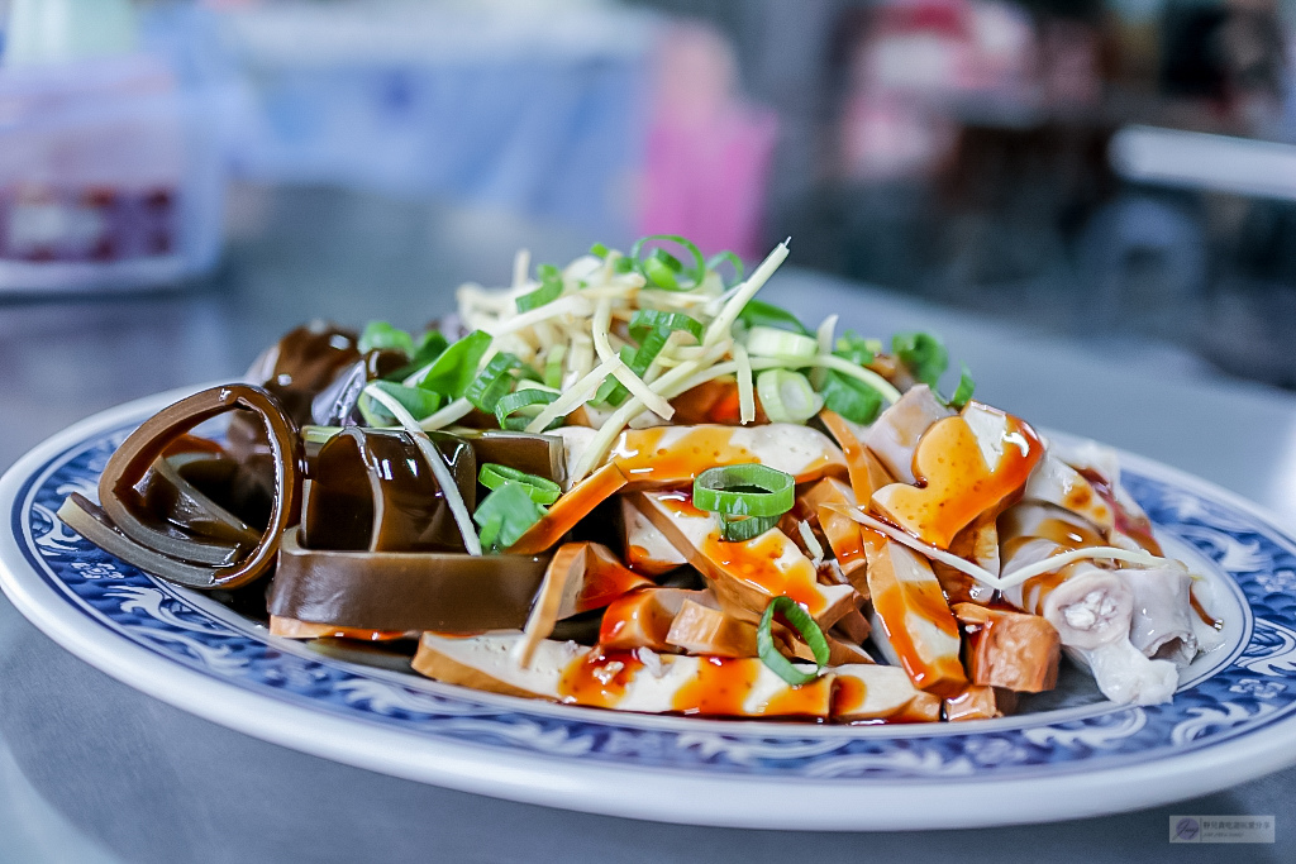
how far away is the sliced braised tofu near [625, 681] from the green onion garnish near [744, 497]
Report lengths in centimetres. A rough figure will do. 4 centimetres
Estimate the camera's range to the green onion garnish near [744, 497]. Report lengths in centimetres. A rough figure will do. 27 centimetres
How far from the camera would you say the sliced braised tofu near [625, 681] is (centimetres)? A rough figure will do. 24 centimetres
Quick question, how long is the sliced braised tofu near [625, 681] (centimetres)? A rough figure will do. 6 centimetres
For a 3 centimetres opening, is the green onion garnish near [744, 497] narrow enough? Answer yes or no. yes
